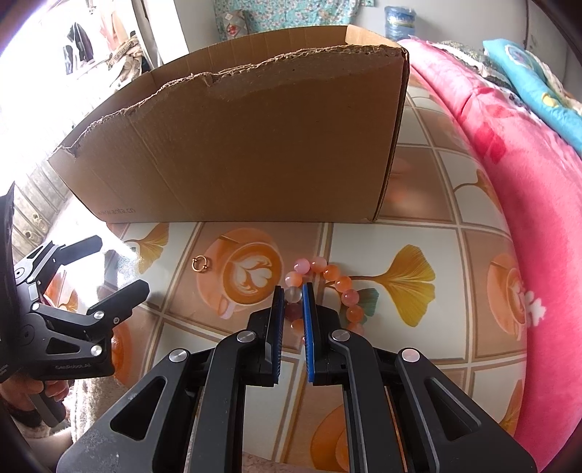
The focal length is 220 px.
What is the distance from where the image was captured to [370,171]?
10.4 centimetres

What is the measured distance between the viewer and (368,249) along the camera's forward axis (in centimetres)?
13.1

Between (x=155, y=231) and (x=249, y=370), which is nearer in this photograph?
(x=249, y=370)

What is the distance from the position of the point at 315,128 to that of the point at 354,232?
0.074m

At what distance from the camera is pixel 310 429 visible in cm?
8.0

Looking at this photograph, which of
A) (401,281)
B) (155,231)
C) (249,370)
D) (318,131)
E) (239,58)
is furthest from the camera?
(239,58)

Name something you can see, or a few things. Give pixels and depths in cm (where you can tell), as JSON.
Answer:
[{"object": "cardboard box", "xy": [254, 146], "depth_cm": 9.7}, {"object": "blanket", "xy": [527, 175]}, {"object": "bead bracelet", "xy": [327, 284]}, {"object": "table", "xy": [418, 233], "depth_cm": 13.1}, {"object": "small ring", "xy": [199, 263]}]

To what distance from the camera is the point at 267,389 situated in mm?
95

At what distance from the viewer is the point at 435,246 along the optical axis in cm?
12.3

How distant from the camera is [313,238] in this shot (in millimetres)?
141

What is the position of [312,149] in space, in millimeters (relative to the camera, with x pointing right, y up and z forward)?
(7, 41, 96)

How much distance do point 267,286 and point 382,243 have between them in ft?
0.246

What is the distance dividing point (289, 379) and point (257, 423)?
3.1cm

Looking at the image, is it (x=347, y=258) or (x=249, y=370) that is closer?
(x=249, y=370)

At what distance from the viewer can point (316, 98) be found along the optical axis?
7.4cm

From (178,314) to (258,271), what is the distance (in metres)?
0.062

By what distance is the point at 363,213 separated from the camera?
133 millimetres

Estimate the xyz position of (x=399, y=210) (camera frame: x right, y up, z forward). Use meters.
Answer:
(0.071, 0.020, 0.142)
